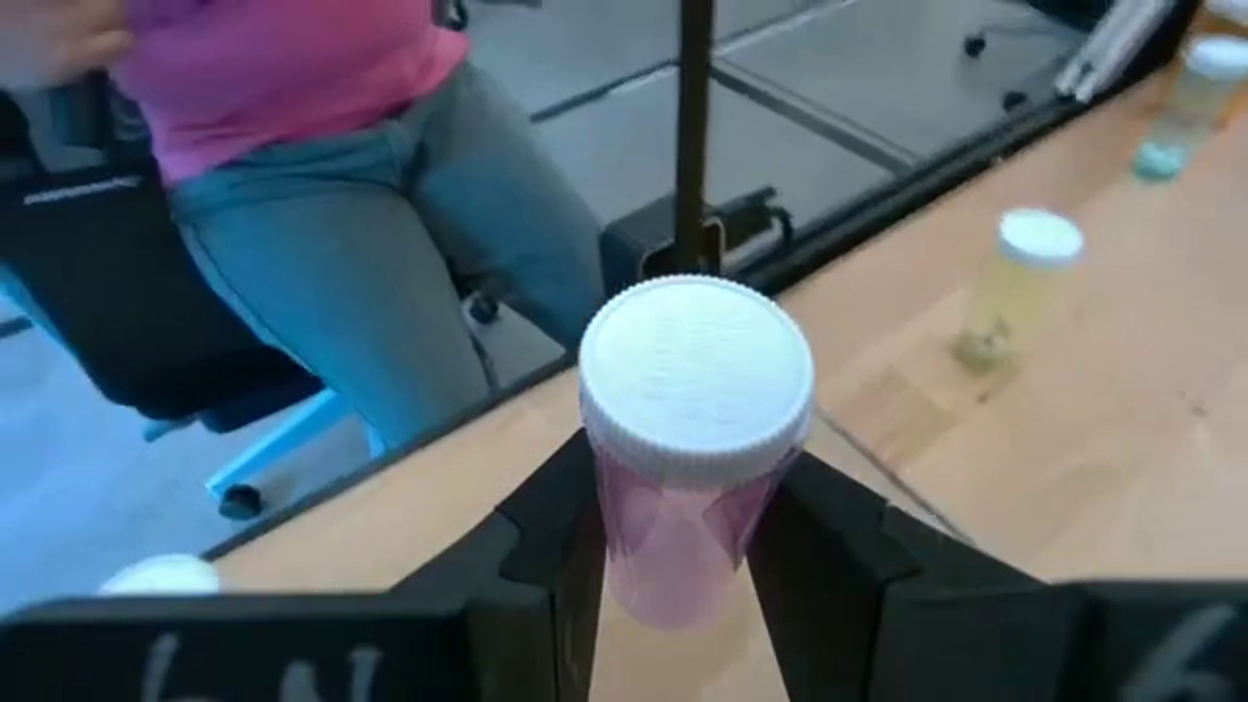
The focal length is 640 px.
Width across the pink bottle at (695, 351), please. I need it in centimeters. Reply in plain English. The estimated width of the pink bottle at (695, 351) is 2.3 cm.
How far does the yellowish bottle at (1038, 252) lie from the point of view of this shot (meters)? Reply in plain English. The camera is separated from the yellowish bottle at (1038, 252) by 0.215 m.
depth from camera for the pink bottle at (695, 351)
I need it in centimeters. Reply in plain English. Relative to the camera, the pink bottle at (695, 351) sits at a depth of 7.4 cm.
